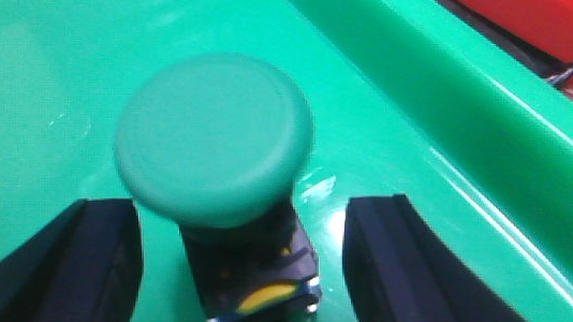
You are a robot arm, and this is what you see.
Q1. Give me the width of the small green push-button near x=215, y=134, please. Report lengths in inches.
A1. The width of the small green push-button near x=215, y=134 is 1.5 inches.

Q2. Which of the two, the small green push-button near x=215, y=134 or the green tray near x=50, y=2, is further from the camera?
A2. In terms of distance to the camera, between the small green push-button near x=215, y=134 and the green tray near x=50, y=2 the larger belongs to the green tray.

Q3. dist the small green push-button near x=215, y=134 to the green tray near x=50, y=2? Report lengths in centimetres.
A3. The small green push-button near x=215, y=134 and the green tray near x=50, y=2 sit about 19.2 centimetres from each other.

